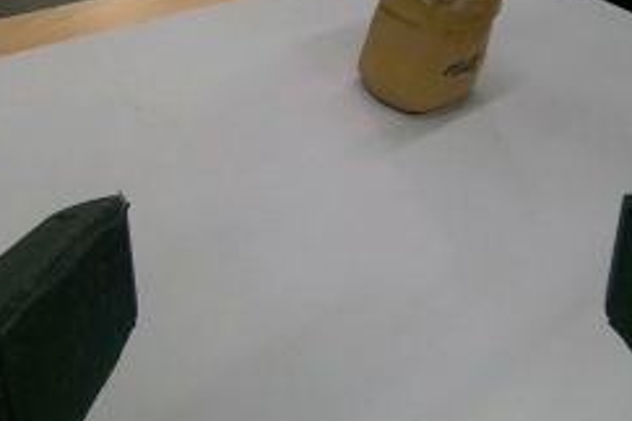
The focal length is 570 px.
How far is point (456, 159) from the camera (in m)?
0.335
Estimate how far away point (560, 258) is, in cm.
28.4
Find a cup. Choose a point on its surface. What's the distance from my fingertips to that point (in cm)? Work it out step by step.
Where the fingertips would meet: at (361, 226), depth ~ 11.4 cm
Cup: at (430, 35), depth ~ 33.0 cm
Forward = object depth - fingertip depth = 33.0 - 11.4 = 21.6 cm
Right of the fingertips ~ 5.9 cm
Down from the fingertips ~ -9.8 cm
Total distance = sqrt(forward**2 + right**2 + down**2) = sqrt(21.6**2 + 5.9**2 + (-9.8)**2) = 24.4 cm
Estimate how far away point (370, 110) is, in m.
0.365
